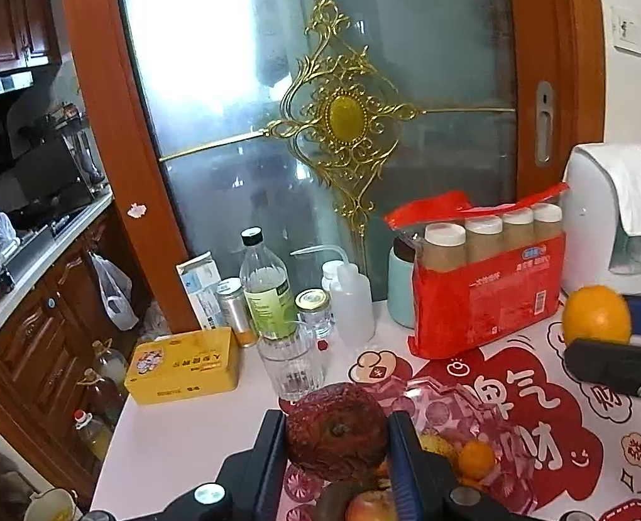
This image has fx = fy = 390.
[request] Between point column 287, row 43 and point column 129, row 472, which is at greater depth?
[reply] point column 287, row 43
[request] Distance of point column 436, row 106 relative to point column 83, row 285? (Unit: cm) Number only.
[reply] 161.3
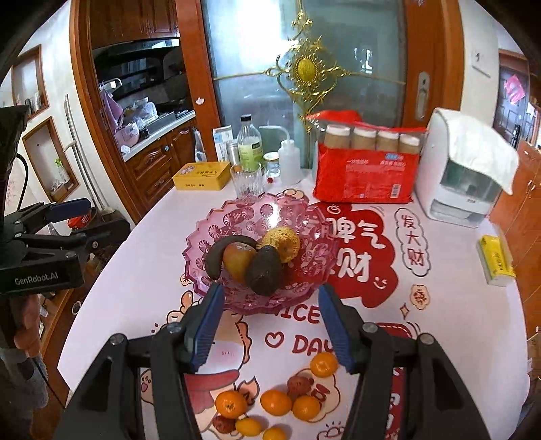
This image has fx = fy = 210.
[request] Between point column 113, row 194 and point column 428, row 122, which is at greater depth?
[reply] point column 113, row 194
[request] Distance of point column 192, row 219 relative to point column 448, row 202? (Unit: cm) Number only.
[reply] 67.7
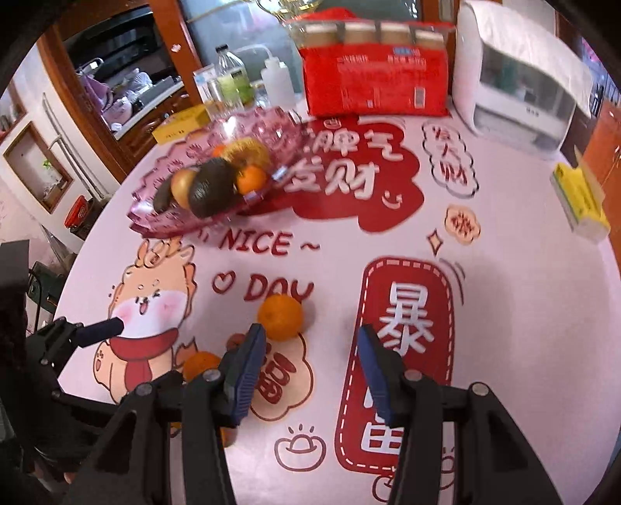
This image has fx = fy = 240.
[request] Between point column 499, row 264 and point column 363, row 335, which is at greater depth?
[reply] point column 499, row 264
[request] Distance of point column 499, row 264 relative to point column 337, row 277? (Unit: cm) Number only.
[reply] 19.1
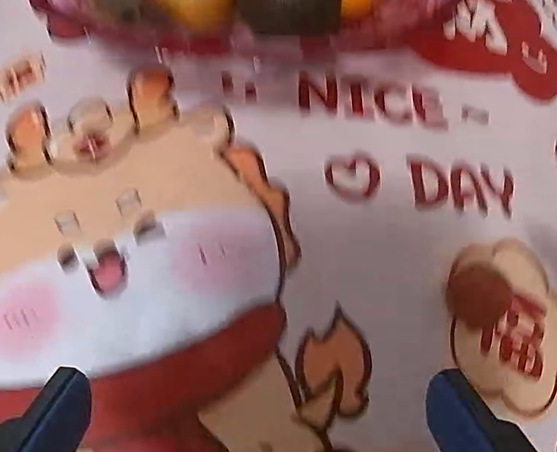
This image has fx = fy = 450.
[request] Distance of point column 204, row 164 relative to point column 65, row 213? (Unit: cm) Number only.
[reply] 7.4
